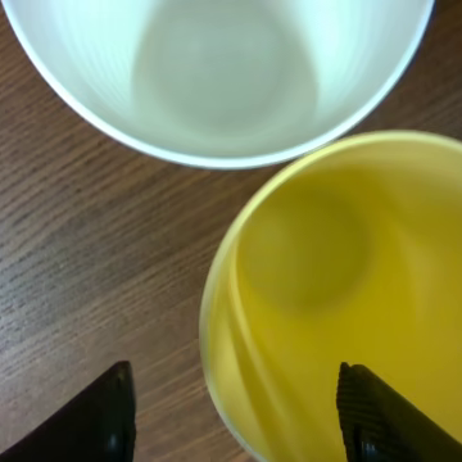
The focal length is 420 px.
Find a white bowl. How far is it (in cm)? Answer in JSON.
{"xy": [223, 84], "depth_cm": 15.5}
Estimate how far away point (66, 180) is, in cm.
15.8
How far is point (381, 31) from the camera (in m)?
0.091
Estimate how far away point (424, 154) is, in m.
0.091
